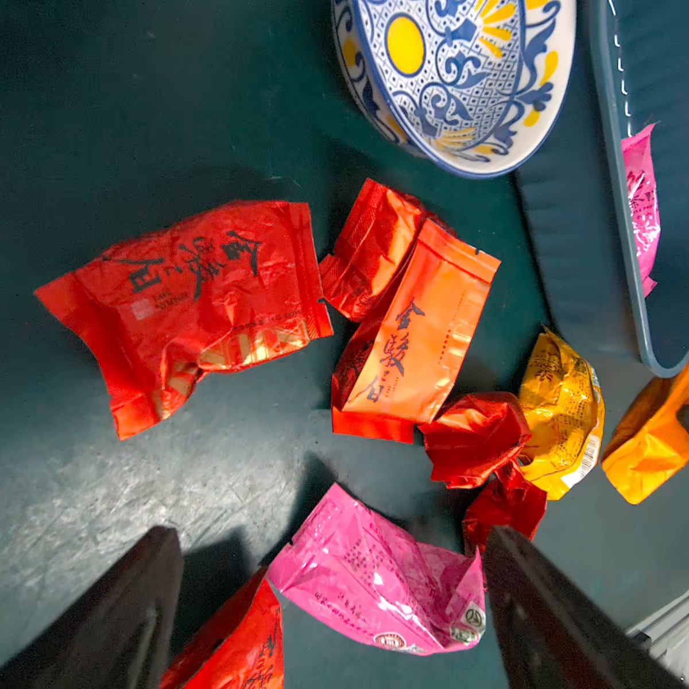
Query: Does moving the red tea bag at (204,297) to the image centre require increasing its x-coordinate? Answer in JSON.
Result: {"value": "yes"}
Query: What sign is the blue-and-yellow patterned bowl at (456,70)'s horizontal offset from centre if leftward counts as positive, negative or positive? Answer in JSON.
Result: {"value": "negative"}
